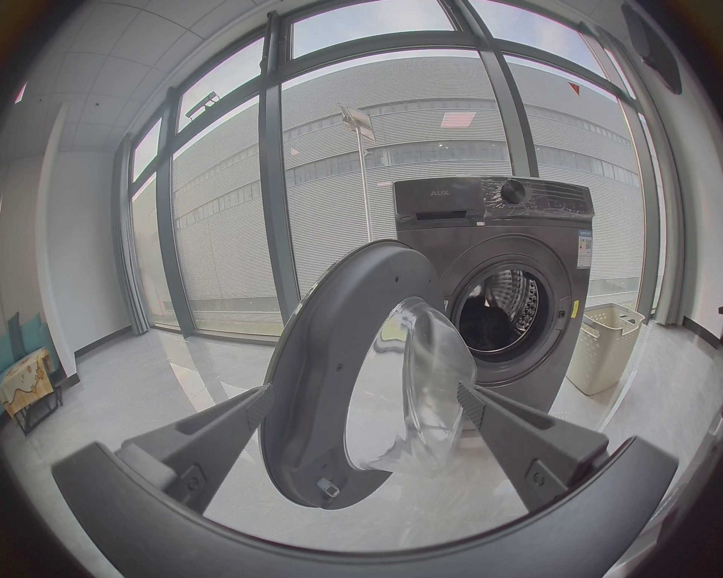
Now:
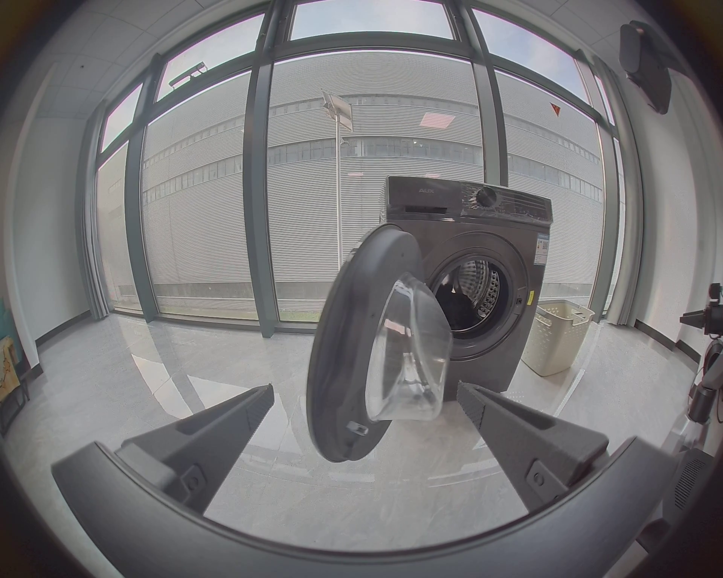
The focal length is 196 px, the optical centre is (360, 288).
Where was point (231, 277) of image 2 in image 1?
[267, 293]
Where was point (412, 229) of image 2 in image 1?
[427, 240]
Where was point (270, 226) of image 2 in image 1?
[301, 242]
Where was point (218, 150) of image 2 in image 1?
[248, 174]
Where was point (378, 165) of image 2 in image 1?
[406, 172]
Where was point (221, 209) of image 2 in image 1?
[255, 229]
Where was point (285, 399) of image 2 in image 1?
hidden
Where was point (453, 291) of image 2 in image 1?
[486, 304]
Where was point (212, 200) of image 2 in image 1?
[247, 221]
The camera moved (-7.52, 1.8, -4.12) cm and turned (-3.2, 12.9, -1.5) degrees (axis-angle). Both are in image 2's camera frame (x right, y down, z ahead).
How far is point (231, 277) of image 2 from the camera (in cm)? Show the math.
Match in image 1: (267, 293)
Lens distortion: too large to triangulate
Estimated depth ≈ 126.6 cm
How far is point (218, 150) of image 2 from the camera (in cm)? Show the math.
Match in image 1: (248, 174)
Lens distortion: too large to triangulate
Estimated depth ≈ 97.7 cm
